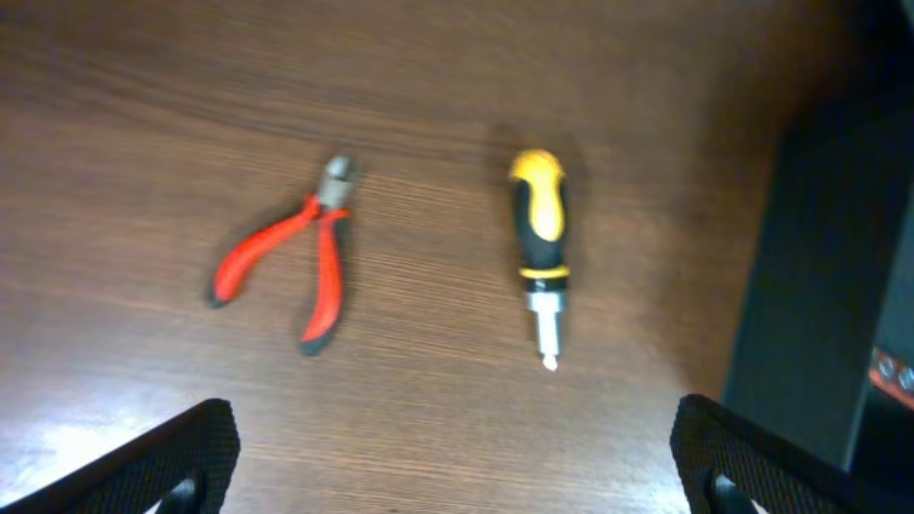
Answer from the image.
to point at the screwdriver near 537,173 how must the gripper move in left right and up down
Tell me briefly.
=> I'd say 4.1 cm to the right and 0.6 cm up.
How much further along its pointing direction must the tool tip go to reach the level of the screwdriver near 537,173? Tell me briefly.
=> I'd say 16.3 cm.
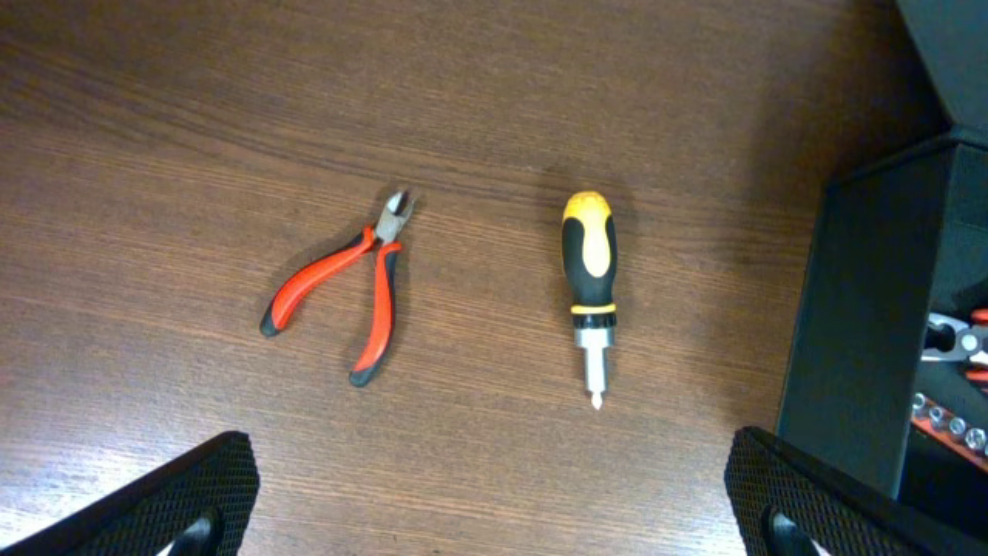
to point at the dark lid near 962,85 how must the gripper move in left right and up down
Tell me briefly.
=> I'd say 21.9 cm to the right and 5.1 cm up.
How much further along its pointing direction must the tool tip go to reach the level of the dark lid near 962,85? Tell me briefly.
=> I'd say 17.9 cm.
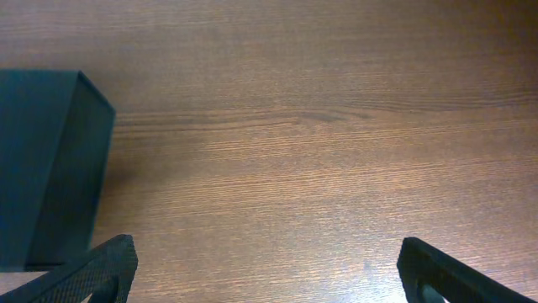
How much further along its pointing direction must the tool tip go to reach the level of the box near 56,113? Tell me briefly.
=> I'd say 16.7 cm.
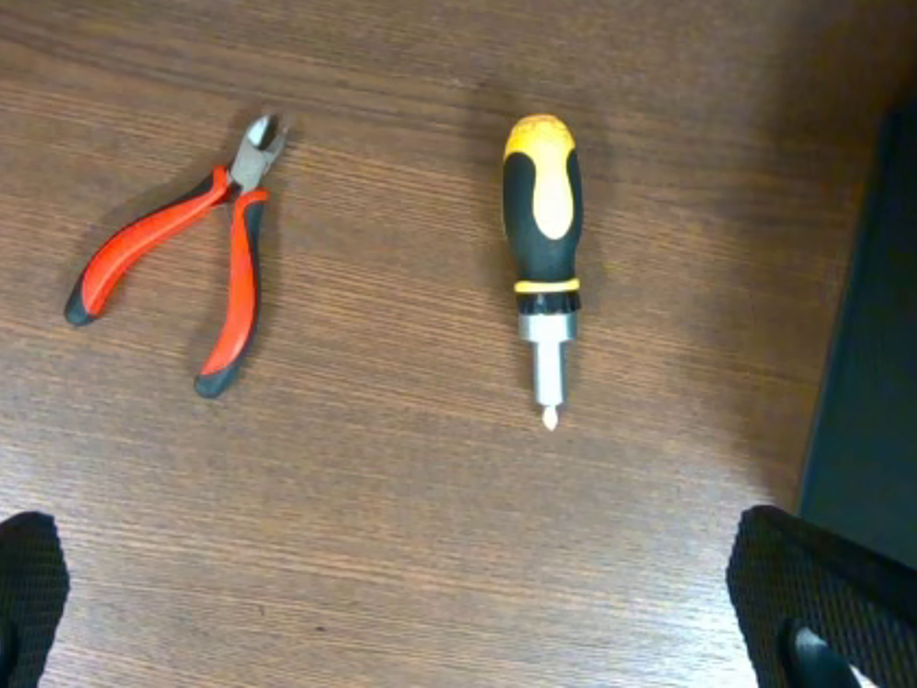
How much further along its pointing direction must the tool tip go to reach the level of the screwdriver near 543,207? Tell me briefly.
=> I'd say 17.5 cm.
